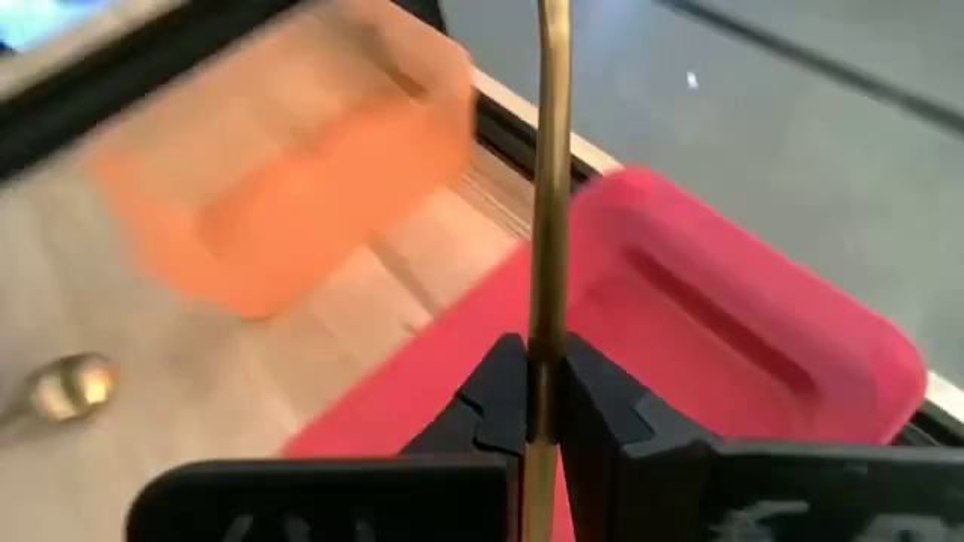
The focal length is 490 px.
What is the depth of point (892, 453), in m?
0.036
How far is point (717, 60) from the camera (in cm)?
149.3
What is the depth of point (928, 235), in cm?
111.9
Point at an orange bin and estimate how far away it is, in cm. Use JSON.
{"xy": [303, 137], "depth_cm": 33.1}
